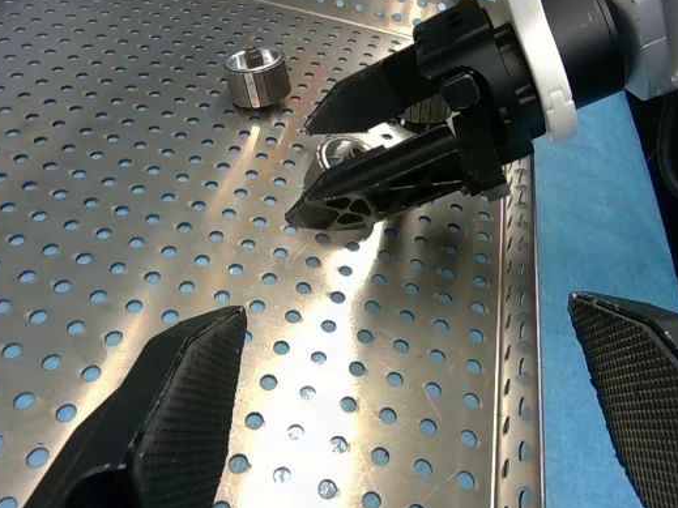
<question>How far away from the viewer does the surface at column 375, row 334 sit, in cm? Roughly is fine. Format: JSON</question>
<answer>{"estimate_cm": 20}</answer>
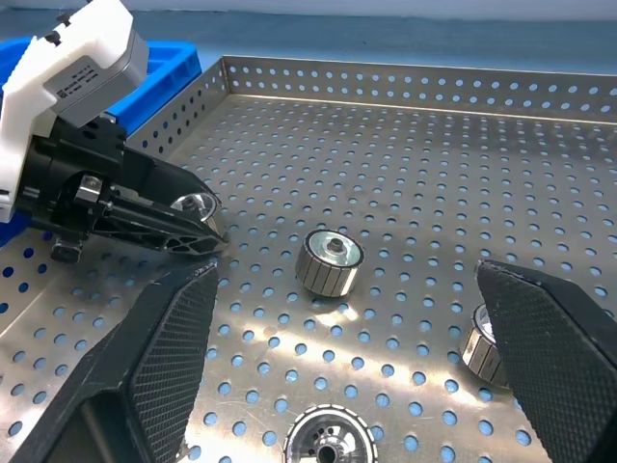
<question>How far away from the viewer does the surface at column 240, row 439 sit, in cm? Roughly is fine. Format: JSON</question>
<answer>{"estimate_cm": 18}</answer>
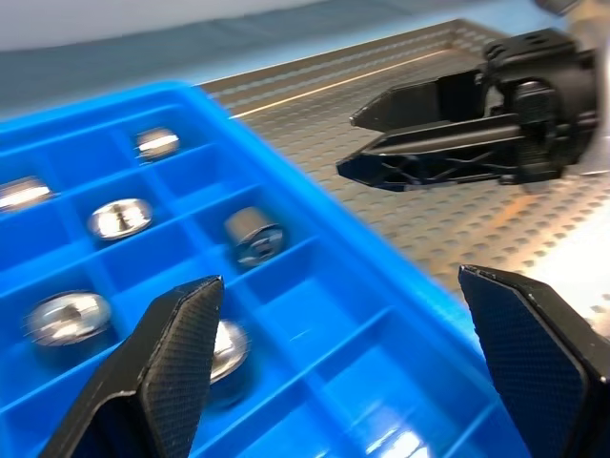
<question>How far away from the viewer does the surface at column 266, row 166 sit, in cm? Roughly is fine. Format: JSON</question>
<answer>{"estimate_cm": 22}</answer>
